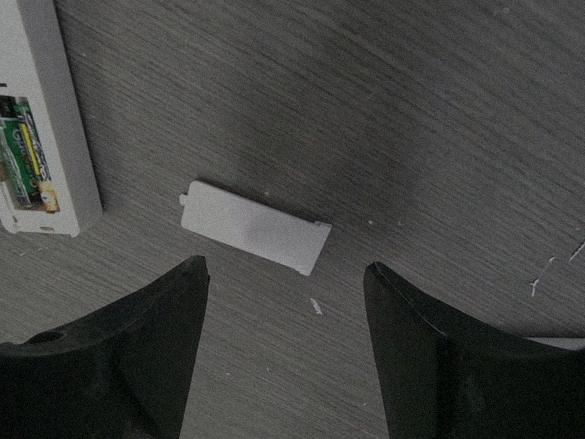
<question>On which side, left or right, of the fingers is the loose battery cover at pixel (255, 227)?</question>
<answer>left</answer>
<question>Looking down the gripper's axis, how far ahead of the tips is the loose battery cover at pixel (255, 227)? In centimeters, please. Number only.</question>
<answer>2.4</answer>
